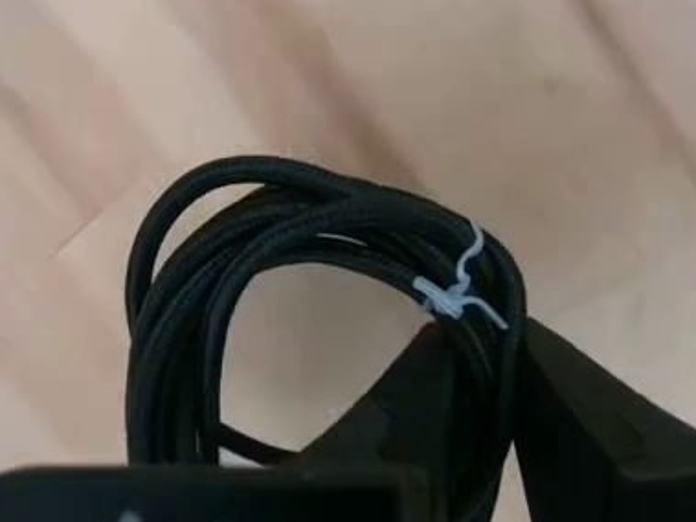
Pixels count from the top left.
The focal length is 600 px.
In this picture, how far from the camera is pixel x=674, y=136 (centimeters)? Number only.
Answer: 10.6
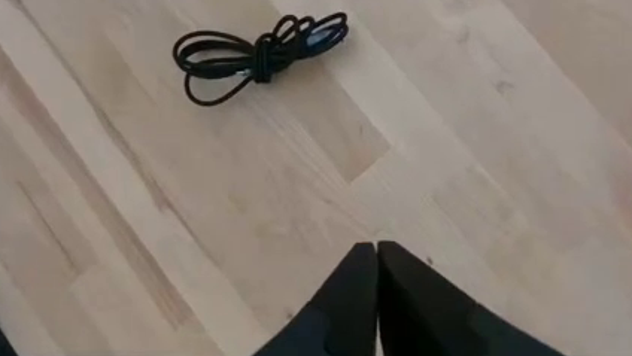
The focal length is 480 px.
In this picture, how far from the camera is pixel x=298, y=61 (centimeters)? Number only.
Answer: 41.7
